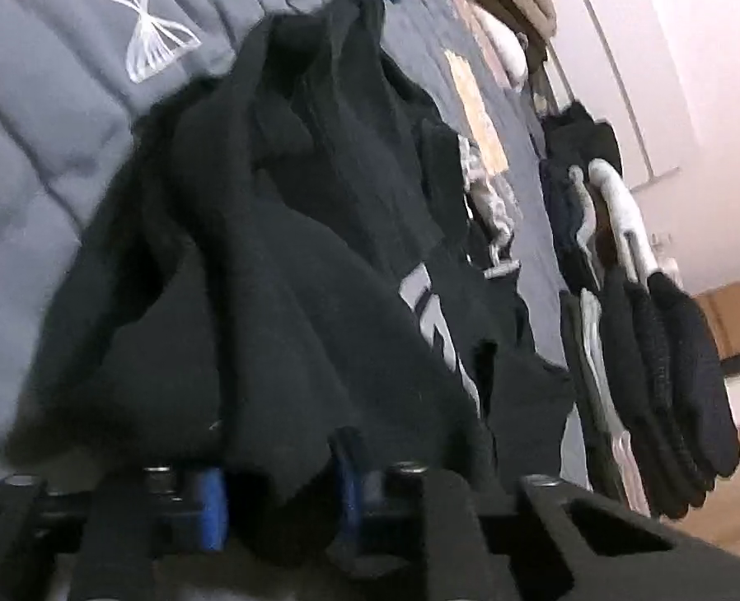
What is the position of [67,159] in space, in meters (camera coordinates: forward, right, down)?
(0.162, -0.088, -0.042)

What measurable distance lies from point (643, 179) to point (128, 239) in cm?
201.6

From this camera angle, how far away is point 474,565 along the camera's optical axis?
74 mm

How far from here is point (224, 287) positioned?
14.8cm

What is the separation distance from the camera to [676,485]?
2.641 feet

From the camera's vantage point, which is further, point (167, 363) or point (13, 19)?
point (13, 19)

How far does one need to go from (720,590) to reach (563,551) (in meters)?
0.02

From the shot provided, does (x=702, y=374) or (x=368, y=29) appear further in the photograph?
(x=702, y=374)

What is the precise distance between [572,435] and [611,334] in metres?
0.24

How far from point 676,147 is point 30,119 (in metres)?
2.05

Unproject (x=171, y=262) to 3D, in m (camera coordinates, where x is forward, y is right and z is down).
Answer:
(0.155, -0.052, -0.010)

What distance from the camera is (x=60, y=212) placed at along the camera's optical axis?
0.16 m

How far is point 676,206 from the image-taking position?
1942 millimetres

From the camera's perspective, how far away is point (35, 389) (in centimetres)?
13.3

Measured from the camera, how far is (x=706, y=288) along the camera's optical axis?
2.12 meters

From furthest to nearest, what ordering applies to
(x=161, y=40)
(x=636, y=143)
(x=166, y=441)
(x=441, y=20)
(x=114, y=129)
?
(x=636, y=143)
(x=441, y=20)
(x=161, y=40)
(x=114, y=129)
(x=166, y=441)

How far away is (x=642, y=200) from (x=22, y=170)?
6.855ft

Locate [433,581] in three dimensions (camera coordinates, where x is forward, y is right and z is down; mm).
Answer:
(69, 8, 34)

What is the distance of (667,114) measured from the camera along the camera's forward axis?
5.725 ft

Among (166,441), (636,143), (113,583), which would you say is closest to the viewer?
(113,583)

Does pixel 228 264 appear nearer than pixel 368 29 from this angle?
Yes

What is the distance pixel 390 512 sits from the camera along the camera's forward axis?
0.10m

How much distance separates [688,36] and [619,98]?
31.5cm
